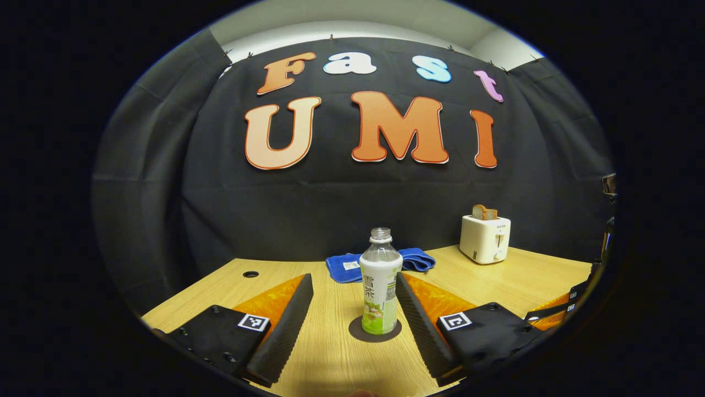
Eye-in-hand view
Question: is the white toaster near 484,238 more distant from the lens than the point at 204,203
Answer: no

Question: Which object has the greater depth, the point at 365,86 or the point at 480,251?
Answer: point at 365,86

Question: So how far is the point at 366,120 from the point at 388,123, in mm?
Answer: 72

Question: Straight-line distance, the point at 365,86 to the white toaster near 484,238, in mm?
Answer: 719

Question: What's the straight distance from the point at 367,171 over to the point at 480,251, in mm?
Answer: 467

